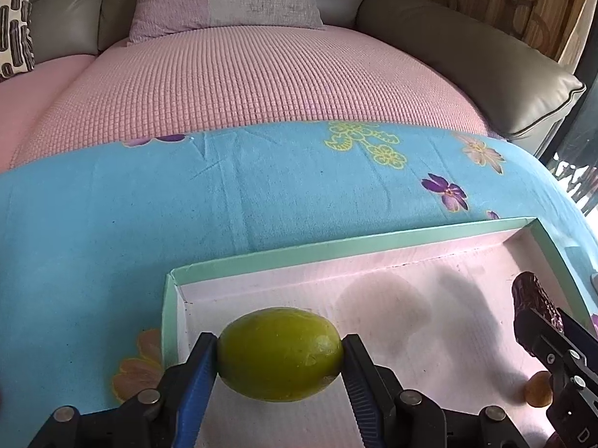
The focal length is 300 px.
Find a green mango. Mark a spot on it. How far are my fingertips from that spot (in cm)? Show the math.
Where the fingertips would meet: at (275, 338), depth ≈ 13.1 cm
Green mango: at (280, 353), depth ≈ 10.0 cm
Ahead = object depth - fingertip depth = 10.0 - 13.1 = -3.1 cm
Right of the fingertips ≈ 0.2 cm
Down from the fingertips ≈ -0.2 cm
Total distance = √(ahead² + right² + down²) = √((-3.1)² + 0.2² + (-0.2)²) = 3.1 cm
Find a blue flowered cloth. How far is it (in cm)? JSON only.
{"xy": [77, 239], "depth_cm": 17.3}
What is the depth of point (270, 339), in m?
0.10
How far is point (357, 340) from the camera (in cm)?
10.6
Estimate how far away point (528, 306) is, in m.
0.13
